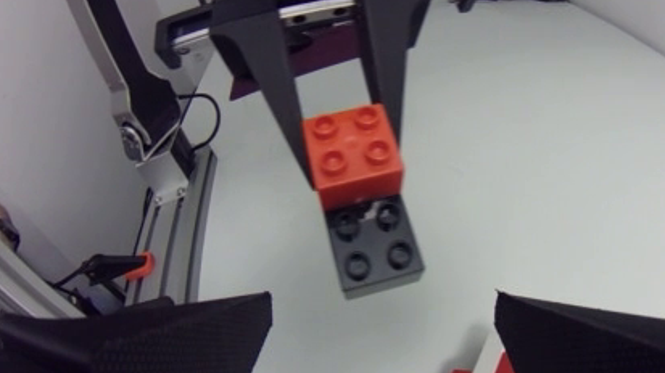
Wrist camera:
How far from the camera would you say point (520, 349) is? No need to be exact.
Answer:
Depth: 0.08 m.
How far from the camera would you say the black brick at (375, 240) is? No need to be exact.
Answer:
Depth: 0.13 m.
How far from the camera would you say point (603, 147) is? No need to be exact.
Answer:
Depth: 0.36 m.
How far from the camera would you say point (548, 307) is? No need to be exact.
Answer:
Depth: 0.07 m.
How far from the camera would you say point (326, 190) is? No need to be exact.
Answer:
Depth: 0.13 m.
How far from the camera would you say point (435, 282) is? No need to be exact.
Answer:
Depth: 0.31 m.
